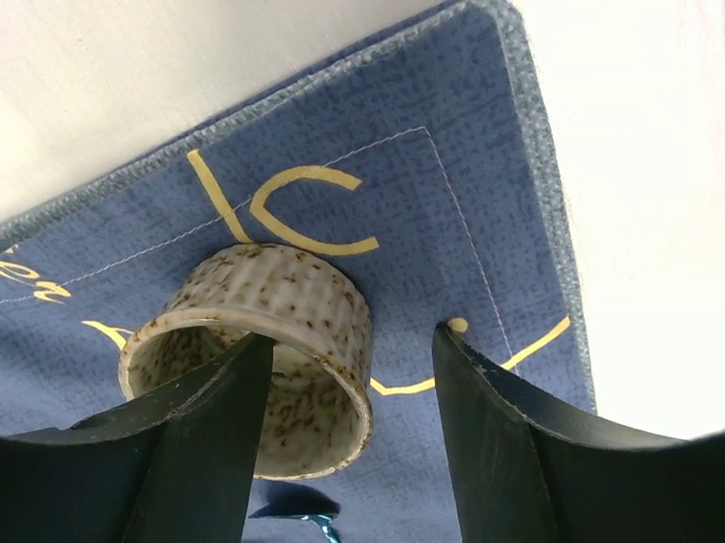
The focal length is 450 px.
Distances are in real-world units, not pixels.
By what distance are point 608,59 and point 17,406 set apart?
258 millimetres

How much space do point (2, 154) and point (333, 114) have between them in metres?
0.10

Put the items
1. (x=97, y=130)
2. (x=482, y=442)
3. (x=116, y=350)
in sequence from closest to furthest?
(x=482, y=442), (x=97, y=130), (x=116, y=350)

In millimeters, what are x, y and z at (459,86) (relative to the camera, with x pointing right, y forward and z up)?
(22, 99, 42)

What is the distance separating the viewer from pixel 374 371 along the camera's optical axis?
0.16 m

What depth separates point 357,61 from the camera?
98 mm

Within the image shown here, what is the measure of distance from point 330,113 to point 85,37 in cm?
6.1

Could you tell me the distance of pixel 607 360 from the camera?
0.474 feet

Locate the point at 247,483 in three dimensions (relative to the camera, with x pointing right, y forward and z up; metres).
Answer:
(-0.031, 0.117, -0.055)

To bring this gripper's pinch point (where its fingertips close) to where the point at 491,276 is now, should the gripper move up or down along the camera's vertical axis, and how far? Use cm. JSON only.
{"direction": "up", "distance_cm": 2.0}

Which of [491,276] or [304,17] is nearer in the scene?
[304,17]

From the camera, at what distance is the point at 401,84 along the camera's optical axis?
10.0cm

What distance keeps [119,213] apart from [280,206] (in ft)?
0.16

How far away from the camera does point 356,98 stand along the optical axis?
10.3 centimetres

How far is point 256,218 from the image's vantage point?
12.6cm

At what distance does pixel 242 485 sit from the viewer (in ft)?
0.37

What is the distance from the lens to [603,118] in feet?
0.33

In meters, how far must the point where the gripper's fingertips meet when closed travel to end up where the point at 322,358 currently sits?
0.04

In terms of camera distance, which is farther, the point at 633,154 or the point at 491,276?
the point at 491,276

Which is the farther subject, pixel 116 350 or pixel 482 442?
pixel 116 350

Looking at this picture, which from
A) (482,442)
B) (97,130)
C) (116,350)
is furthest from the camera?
(116,350)

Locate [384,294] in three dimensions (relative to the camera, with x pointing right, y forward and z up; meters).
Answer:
(0.007, 0.137, -0.006)

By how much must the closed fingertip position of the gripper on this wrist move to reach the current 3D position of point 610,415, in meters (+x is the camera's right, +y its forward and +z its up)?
(0.094, 0.011, -0.031)

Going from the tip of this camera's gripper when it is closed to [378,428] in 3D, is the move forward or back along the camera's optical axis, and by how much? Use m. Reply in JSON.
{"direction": "forward", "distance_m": 0.030}

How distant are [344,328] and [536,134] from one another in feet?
0.22

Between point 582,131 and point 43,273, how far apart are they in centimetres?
16.8

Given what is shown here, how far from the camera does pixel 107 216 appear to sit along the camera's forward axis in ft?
0.43
